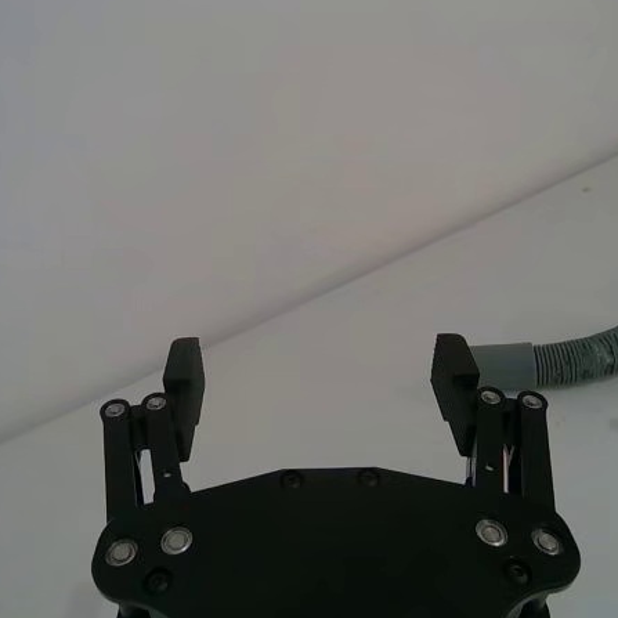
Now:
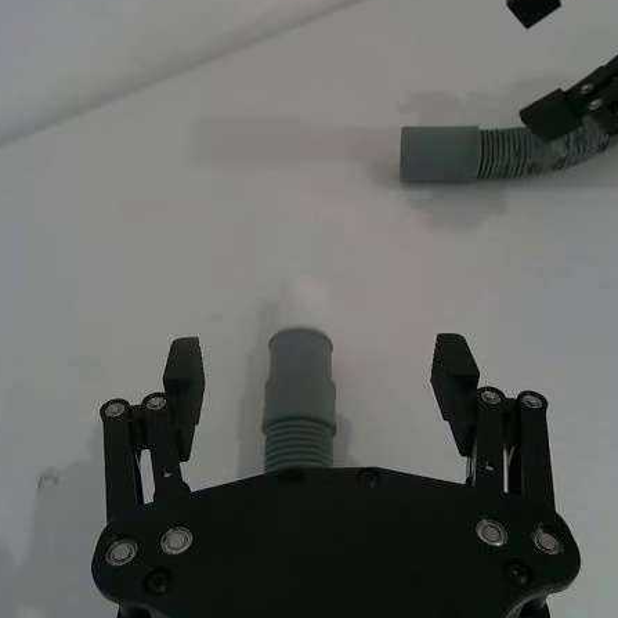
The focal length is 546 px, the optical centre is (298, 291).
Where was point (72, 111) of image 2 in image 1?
[204, 342]
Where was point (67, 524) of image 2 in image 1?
out of view
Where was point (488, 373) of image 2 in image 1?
hidden
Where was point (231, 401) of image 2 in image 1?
hidden
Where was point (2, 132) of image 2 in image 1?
[151, 361]
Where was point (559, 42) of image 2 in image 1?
[603, 261]
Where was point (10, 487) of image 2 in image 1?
out of view
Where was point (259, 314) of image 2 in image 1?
hidden
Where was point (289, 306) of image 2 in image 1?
hidden
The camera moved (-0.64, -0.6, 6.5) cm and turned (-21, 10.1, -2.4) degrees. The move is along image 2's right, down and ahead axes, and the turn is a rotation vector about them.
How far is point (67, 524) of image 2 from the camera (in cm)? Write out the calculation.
In image 1: out of view, so can't triangulate
Depth by eye ≈ 20.8 cm
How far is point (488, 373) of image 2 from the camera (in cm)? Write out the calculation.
In image 1: hidden, so can't triangulate
Depth by eye ≈ 22.8 cm
